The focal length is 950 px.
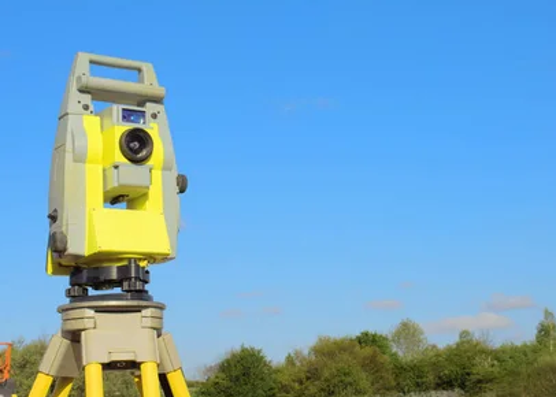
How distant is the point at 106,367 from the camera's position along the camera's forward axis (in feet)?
27.1

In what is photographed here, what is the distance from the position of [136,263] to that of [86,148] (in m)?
1.09

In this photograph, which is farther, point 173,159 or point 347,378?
point 347,378

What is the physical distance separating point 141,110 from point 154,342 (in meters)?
2.11

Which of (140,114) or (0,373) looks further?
(0,373)

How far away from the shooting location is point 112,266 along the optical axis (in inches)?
324

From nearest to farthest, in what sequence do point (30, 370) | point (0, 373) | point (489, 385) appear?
1. point (0, 373)
2. point (30, 370)
3. point (489, 385)

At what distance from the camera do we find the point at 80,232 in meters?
8.04

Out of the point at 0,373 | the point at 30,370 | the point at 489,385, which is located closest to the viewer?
the point at 0,373

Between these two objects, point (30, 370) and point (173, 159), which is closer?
point (173, 159)

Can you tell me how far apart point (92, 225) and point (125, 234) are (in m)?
0.29

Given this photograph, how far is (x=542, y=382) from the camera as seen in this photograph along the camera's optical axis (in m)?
51.0

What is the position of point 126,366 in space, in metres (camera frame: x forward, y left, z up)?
(8.36, 1.34, -1.48)

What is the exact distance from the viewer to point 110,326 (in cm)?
809

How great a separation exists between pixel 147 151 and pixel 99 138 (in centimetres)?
44

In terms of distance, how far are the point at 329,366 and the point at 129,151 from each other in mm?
52841

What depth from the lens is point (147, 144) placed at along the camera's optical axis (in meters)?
8.38

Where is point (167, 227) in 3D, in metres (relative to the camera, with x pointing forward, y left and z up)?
(8.51, 0.99, -0.27)

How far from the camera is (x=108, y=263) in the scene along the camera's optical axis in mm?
8286

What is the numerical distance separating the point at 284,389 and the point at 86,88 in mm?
56180

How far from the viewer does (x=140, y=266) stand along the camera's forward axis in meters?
8.37

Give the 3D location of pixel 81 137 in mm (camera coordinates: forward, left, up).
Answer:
(8192, 1716, 531)

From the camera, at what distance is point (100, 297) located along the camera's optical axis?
819 cm
